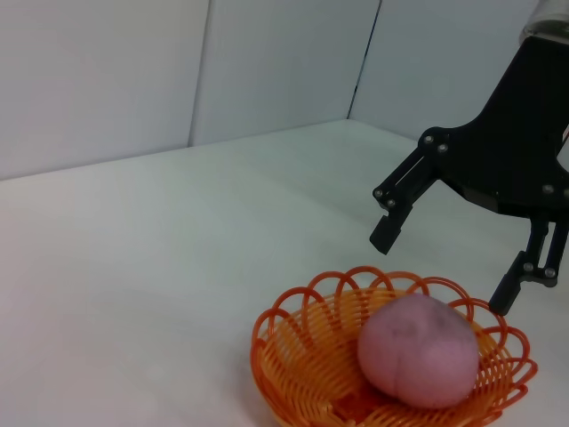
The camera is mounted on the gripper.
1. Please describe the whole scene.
An orange woven basket with a looped rim sits on a plain white surface, with a pink, rounded object inside it. A black two-fingered gripper comes in from the upper right with its fingers open. Pale, plain panels stand behind the table.
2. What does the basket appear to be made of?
It looks like it is made of woven plastic strands.
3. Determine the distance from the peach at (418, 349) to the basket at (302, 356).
62 mm
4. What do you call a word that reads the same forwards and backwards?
A palindrome
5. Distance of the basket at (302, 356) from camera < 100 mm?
No
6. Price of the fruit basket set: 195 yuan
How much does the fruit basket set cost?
The fruit basket set costs 195 yuan.
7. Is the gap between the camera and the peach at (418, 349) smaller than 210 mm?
No
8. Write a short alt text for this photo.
A black robot gripper reaches toward an orange basket holding a pink, rounded object on a white table.
